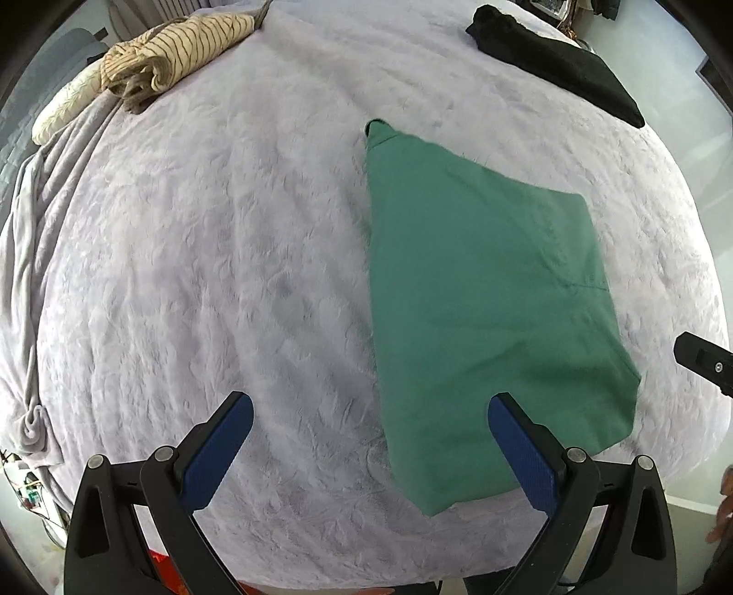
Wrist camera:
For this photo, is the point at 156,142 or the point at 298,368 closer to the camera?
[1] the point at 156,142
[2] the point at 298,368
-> [2]
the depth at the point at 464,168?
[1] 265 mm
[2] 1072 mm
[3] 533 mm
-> [1]
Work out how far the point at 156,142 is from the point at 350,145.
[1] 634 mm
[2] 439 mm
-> [2]
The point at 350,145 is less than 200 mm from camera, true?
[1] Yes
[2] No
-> [2]
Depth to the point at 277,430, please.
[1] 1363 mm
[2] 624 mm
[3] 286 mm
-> [3]
